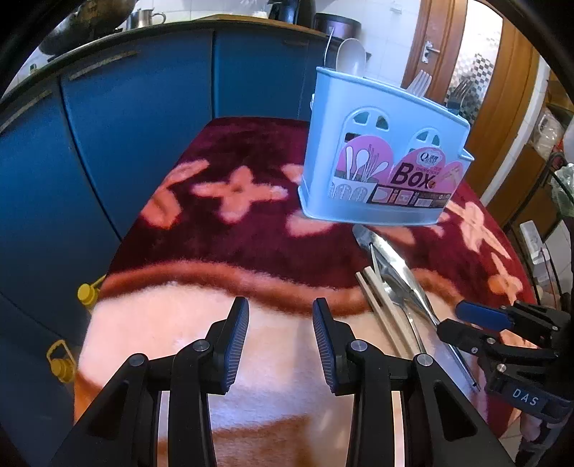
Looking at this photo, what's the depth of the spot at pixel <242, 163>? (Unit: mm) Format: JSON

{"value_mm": 272}

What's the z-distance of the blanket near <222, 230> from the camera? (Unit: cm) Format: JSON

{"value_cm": 19.1}

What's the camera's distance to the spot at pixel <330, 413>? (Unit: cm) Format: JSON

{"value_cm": 10.5}

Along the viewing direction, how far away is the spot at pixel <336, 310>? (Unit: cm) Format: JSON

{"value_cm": 15.2}

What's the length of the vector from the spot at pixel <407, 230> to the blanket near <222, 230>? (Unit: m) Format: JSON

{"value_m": 0.192}

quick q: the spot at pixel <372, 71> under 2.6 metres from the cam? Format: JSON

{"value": true}

